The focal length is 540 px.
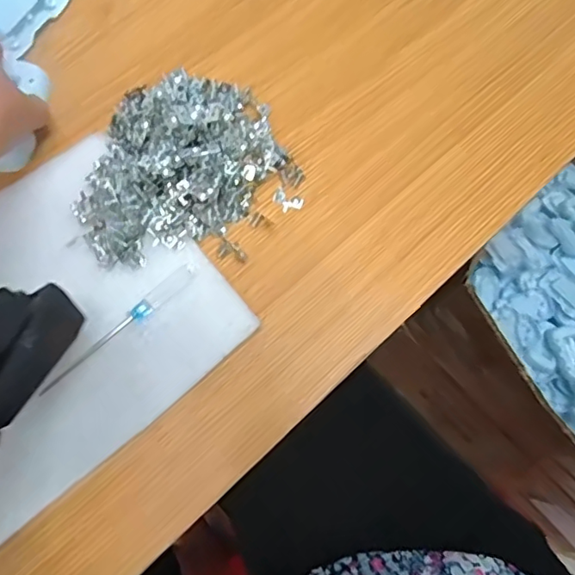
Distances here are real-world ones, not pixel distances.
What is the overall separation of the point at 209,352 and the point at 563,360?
2.766 feet

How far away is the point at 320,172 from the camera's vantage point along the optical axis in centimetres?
38.8

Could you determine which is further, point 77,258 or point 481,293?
point 481,293

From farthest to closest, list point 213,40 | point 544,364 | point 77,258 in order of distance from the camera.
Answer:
1. point 544,364
2. point 213,40
3. point 77,258

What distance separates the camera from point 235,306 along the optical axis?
34.2 centimetres

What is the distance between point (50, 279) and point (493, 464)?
0.788 meters

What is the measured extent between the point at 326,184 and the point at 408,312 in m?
0.106

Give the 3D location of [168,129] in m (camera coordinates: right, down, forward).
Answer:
(-0.081, -0.106, 0.350)

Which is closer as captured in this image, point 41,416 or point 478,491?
point 41,416

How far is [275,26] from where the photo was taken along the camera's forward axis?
43.6cm

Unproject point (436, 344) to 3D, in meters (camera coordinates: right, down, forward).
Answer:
(0.200, 0.076, 0.751)

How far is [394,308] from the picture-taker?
1.189ft

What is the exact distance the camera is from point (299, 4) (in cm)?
43.9

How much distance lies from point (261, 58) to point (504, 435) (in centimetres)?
61.3

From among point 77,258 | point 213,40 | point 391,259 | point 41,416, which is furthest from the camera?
point 213,40

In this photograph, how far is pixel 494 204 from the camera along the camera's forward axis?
0.399 meters

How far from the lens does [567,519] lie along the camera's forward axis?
836 mm

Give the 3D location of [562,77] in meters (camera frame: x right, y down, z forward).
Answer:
(0.228, -0.176, 0.454)

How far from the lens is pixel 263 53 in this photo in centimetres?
43.1

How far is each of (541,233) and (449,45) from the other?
0.740m

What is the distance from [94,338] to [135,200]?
0.306 ft

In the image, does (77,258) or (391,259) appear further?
(391,259)

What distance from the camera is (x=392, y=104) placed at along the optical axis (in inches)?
16.24
